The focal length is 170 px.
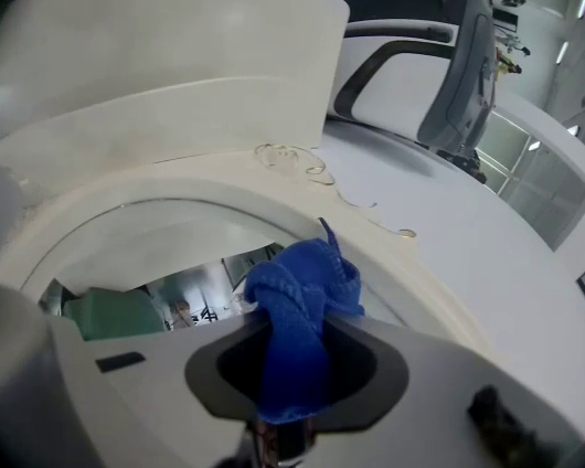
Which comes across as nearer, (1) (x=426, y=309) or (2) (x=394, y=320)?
(1) (x=426, y=309)

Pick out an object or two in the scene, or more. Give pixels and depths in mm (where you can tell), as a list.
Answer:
- mirror glass (192, 287)
- blue cloth (302, 293): 96 mm

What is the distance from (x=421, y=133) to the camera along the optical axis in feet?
1.311

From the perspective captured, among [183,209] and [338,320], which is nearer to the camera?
[338,320]

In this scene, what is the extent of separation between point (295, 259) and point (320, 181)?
0.511 ft

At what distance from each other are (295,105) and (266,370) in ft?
1.466

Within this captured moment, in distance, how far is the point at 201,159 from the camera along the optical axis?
248 mm

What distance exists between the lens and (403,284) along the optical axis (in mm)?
119

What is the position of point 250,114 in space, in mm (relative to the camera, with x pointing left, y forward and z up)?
(86, 281, 235)

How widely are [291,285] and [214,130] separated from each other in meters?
0.315

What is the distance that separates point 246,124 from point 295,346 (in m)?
0.364

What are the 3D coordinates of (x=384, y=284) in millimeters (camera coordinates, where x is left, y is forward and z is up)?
(-79, 130, -44)

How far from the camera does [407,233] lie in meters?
0.168

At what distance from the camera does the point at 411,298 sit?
0.372 feet

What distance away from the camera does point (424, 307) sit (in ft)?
0.346

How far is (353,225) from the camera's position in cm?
16.1

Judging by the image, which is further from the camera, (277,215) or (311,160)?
(311,160)

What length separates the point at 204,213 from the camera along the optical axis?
0.211 metres
